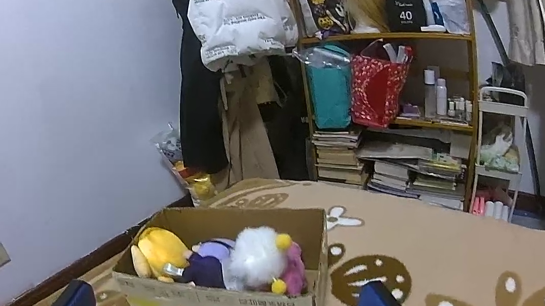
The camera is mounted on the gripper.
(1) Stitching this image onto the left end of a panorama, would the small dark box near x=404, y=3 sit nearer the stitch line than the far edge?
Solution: yes
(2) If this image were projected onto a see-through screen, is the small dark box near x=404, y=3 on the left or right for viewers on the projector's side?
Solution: right
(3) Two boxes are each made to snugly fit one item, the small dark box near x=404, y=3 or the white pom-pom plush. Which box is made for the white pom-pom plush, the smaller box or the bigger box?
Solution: the smaller box
